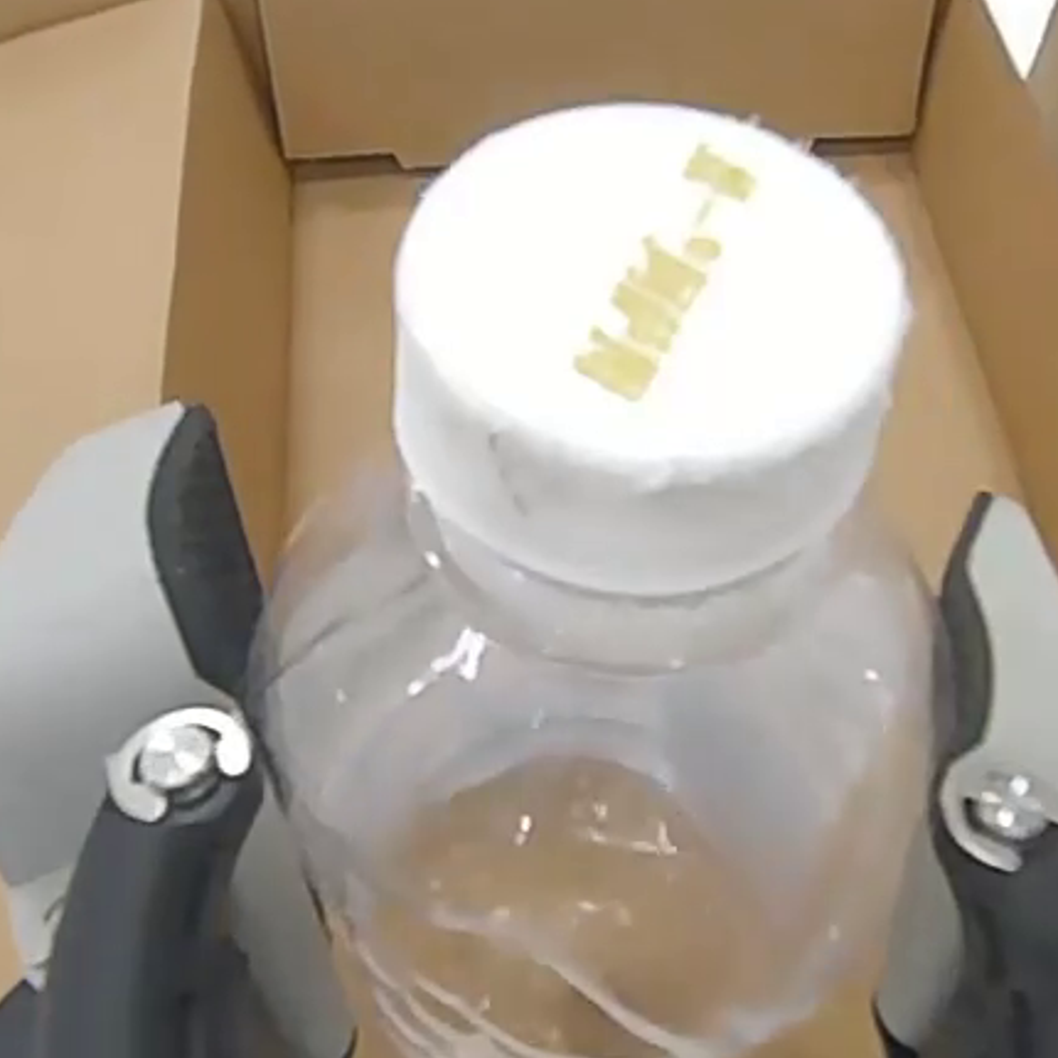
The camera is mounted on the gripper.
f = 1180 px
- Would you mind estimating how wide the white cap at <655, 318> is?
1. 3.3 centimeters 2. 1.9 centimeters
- 1.
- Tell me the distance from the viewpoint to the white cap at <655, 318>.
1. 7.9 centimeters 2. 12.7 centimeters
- 1.
